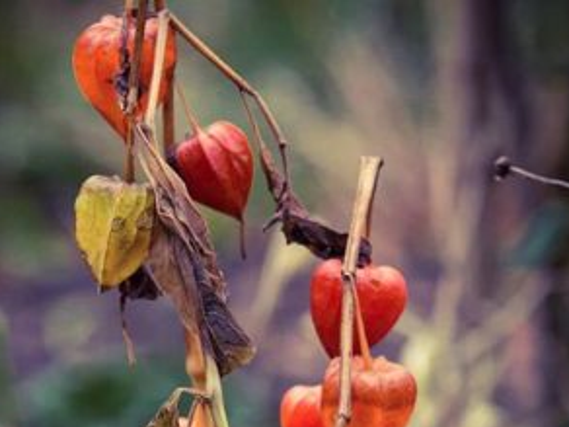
[INFO] the thin twig @ (345, 387) observed depth: 82.2 centimeters.
[INFO] the withered leaf @ (189, 266) observed depth: 82.6 centimeters.
[INFO] pixel (221, 355) observed depth: 83.3 centimeters.
